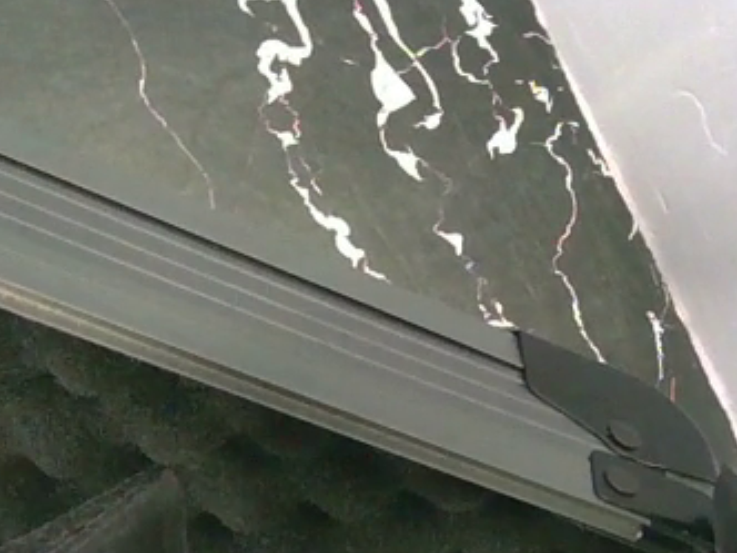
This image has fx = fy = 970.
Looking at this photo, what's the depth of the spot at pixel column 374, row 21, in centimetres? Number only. 38
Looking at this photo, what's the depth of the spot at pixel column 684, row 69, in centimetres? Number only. 34
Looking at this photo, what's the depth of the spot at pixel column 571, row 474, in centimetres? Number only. 14
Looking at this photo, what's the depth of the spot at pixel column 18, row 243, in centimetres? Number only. 13
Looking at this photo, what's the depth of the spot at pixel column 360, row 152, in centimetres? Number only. 37
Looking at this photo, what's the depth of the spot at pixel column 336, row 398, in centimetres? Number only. 14
